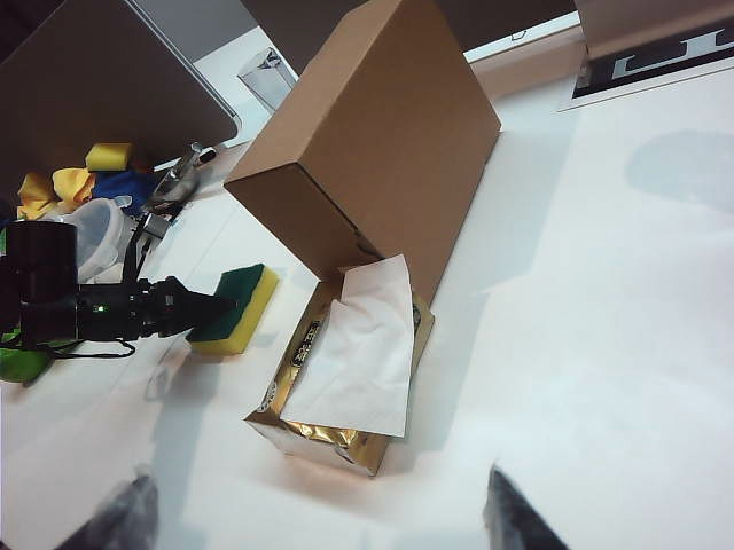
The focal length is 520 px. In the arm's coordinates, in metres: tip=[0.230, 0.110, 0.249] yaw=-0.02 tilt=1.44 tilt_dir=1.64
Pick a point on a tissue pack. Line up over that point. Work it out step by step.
Tissue pack: pixel (344, 379)
Going straight down, the gripper lands: below the picture
Error right in the picture ≈ -0.116 m
Error up in the picture ≈ 0.176 m
Picture right, in the arm's axes = (cos(yaw), sin(yaw)) = (cos(-0.02), sin(-0.02)) = (1.000, -0.020)
Picture up, in the arm's axes = (-sin(yaw), cos(yaw)) = (0.020, 1.000)
Move = error right × picture right + error up × picture up = -0.116 × (1.000, -0.020) + 0.176 × (0.020, 1.000) = (-0.112, 0.178) m
New position = tip + move = (0.230, 0.110) + (-0.112, 0.178) = (0.118, 0.288) m
Distance to move = √((-0.112)² + 0.178²) = 0.210 m
Already lined up (within 0.02 m)? 0.210 ≥ 0.02, so no
